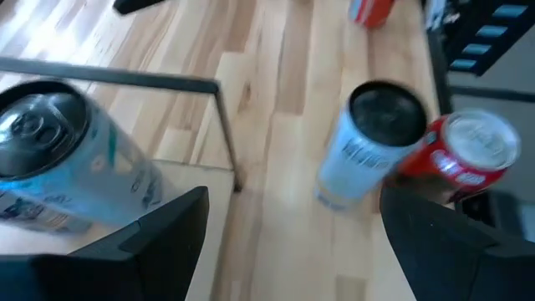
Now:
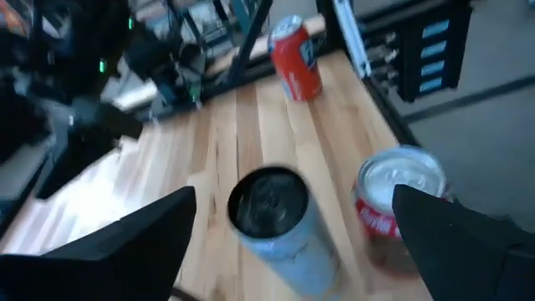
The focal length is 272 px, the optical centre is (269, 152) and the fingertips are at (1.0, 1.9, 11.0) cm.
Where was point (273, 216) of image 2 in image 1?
[384, 127]
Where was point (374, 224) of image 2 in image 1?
[443, 165]
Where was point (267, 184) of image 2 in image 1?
[394, 100]
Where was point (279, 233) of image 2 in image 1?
[382, 143]
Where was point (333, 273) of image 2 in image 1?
[365, 192]
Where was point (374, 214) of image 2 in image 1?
[449, 158]
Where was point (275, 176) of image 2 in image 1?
[404, 99]
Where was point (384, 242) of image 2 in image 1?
[430, 180]
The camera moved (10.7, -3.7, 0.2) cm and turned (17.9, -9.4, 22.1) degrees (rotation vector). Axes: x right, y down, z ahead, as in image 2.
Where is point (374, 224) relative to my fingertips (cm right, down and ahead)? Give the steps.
Match in image 1: (443, 165)
Lens distortion: small
Without the rotation = (443, 165) rotated by (-17.9, 9.4, -22.1) degrees = (527, 170)
Parallax in x = 527 - 374 = 153 px
Pixels from centre = 527 - 269 = 258 px
Depth = (focal length * move right - pixels from centre * move ahead) / parallax = (272 * 10.7 - 258 * 0.2) / 153 = (2910.4 - 51.6) / 153 = 2858.8 / 153 = 18.7 cm
Right of the camera = (x - centre x) * depth / focal length = (374 - 269) * 18.7 / 272 = 7.2 cm
Down from the camera = (y - centre y) * depth / focal length = (224 - 152) * 18.7 / 272 = 4.9 cm
From the fingertips = (right, down, depth) - fingertips = (7.2, 4.9, 18.7) - (1.0, 1.9, 11.0) = (6.2, 3.0, 7.7) cm
Would the fingertips close on that exact spot? no
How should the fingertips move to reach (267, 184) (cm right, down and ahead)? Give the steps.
Match in image 1: (394, 100)
Lens distortion: small
Without the rotation = (394, 100) rotated by (-17.9, 9.4, -22.1) degrees = (431, 129)
Parallax in x = 431 - 267 = 164 px
Pixels from centre = 431 - 269 = 162 px
Depth = (focal length * move right - pixels from centre * move ahead) / parallax = (272 * 10.7 - 162 * 0.2) / 164 = (2910.4 - 32.4) / 164 = 2878 / 164 = 17.5 cm
Right of the camera = (x - centre x) * depth / focal length = (267 - 269) * 17.5 / 272 = -0.1 cm
Down from the camera = (y - centre y) * depth / focal length = (184 - 152) * 17.5 / 272 = 2.1 cm
From the fingertips = (right, down, depth) - fingertips = (-0.1, 2.1, 17.5) - (1.0, 1.9, 11.0) = (-1.1, 0.2, 6.5) cm
Would the fingertips close on that exact spot? no
